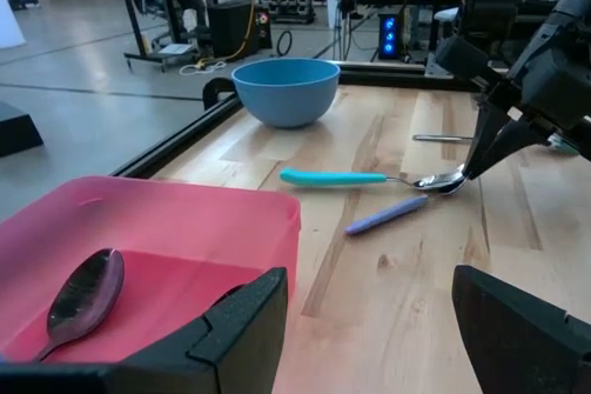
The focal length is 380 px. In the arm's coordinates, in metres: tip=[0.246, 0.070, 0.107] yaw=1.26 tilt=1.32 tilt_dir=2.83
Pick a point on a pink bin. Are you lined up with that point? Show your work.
Pink bin: at (134, 224)
Where the gripper would land if it went straight down: below the image
Error right in the image ≈ -0.177 m
Error up in the image ≈ 0.171 m
Image right, in the arm's axes = (cos(yaw), sin(yaw)) = (cos(1.26), sin(1.26)) = (0.306, 0.952)
Image up, in the arm's axes = (-sin(yaw), cos(yaw)) = (-0.952, 0.306)
Move = error right × image right + error up × image up = -0.177 × (0.306, 0.952) + 0.171 × (-0.952, 0.306) = (-0.217, -0.116) m
New position = tip + move = (0.246, 0.070) + (-0.217, -0.116) = (0.029, -0.046) m
Length of the move = √((-0.217)² + (-0.116)²) = 0.246 m
Lined up (within 0.02 m)? 0.246 ≥ 0.02, so no
